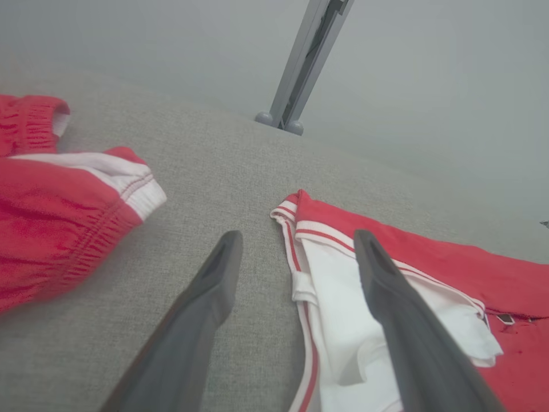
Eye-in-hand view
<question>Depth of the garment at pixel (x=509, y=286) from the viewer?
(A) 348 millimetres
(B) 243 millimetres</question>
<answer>(B)</answer>
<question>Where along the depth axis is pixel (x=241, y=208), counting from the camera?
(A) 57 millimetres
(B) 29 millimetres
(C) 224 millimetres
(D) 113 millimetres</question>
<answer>(C)</answer>
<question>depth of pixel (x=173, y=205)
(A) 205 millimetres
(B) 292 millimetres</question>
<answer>(A)</answer>
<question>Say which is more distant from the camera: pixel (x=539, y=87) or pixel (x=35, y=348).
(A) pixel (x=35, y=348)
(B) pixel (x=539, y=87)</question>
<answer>(B)</answer>
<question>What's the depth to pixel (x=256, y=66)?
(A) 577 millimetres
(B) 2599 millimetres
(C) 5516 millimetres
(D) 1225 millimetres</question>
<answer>(A)</answer>
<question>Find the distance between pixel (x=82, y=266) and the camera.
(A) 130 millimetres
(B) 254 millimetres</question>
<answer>(A)</answer>
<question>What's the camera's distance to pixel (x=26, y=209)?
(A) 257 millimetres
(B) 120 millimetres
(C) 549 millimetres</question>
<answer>(B)</answer>
